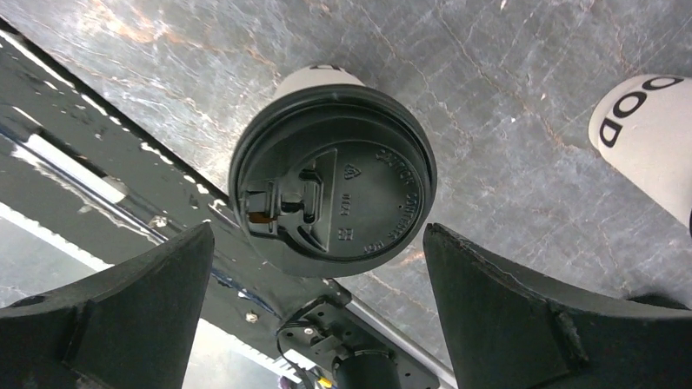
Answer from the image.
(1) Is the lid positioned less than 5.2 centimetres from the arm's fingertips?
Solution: Yes
